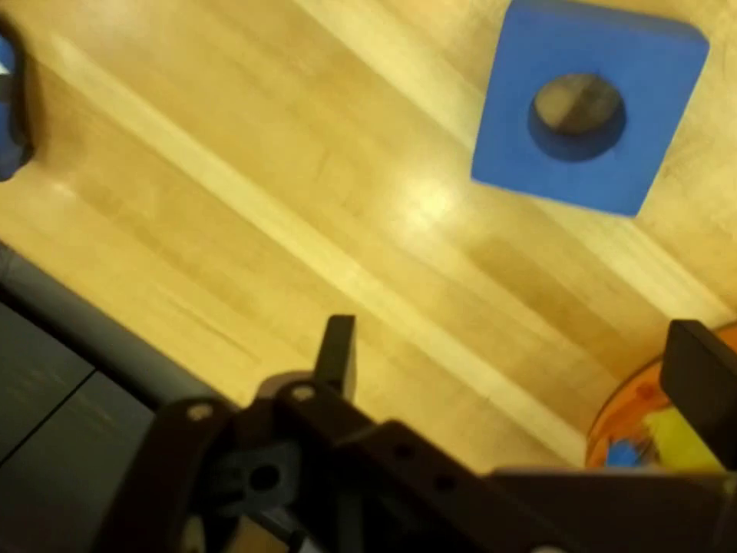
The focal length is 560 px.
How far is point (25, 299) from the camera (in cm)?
218.5
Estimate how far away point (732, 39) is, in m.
0.227
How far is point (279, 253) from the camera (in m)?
0.357
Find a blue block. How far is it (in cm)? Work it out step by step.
Pixel: (589, 170)
Endpoints: (490, 82), (677, 124)
Size in the image = sqrt((677 - 490)^2 + (124 - 82)^2) = 192 px
Physical size: about 7.4 cm
Depth = focal length * physical size / size in the image = 560 * 7.4 / 192 = 21.6 cm
